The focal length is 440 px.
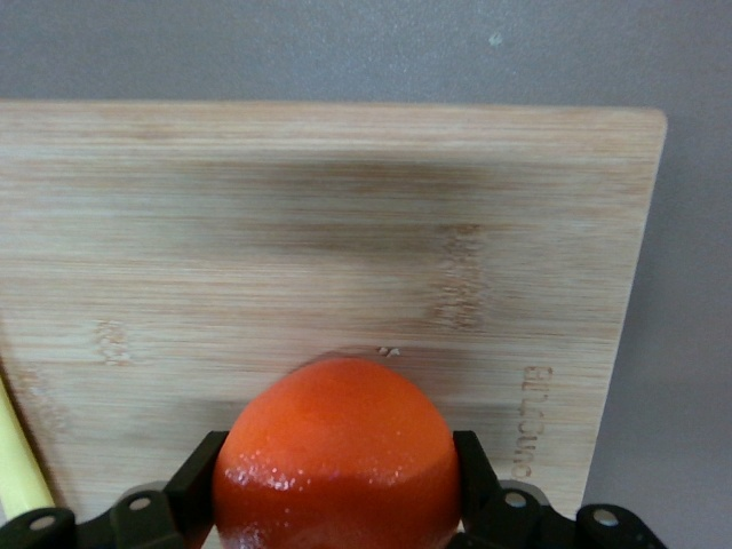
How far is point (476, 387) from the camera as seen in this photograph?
0.157m

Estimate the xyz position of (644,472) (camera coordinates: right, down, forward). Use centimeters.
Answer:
(11.5, 8.1, 18.3)

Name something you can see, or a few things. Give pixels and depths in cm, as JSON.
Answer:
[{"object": "orange", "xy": [337, 452], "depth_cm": 11.4}]

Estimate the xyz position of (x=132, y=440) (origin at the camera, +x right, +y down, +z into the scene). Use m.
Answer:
(-0.095, 0.064, 0.175)

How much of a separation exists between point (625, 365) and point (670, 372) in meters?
0.018

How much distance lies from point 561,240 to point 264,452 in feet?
0.351

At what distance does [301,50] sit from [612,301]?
127 mm

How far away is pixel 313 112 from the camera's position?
0.430 ft

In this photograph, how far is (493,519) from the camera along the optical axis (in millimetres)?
100

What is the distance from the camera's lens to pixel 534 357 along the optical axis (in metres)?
0.152

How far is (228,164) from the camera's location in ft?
0.446

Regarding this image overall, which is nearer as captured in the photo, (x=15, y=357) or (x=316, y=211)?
(x=316, y=211)

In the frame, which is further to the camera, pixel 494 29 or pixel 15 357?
pixel 15 357

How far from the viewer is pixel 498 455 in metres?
0.167

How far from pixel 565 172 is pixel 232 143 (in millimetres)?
100

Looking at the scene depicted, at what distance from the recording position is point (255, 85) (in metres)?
0.140

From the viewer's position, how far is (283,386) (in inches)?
5.51

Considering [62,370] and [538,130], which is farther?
[62,370]
